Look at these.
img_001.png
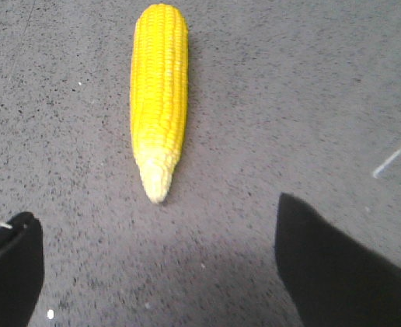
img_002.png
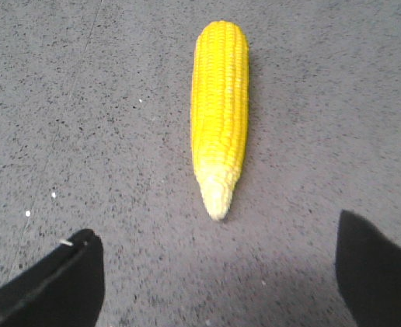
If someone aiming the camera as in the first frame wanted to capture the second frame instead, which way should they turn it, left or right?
left
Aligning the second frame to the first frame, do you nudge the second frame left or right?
left
